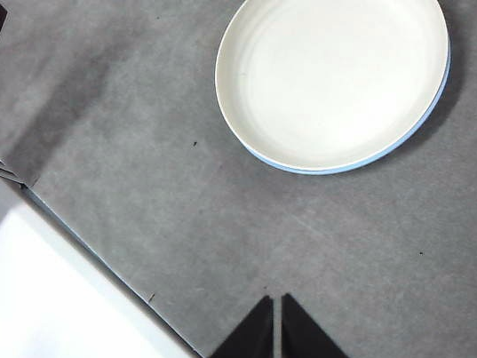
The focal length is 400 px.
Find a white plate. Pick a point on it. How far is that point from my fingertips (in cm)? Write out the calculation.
Where the fingertips would meet: at (278, 308), depth: about 12.3 cm
White plate: at (326, 83), depth: about 37.1 cm
Forward = object depth - fingertip depth = 37.1 - 12.3 = 24.8 cm
Right of the fingertips: about 4.6 cm
Down from the fingertips: about -14.8 cm
Straight-line distance = sqrt(forward^2 + right^2 + down^2) = sqrt(24.8^2 + 4.6^2 + (-14.8)^2) = 29.2 cm
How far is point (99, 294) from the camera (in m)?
0.397
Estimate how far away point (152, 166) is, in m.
0.421
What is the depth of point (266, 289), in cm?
34.5
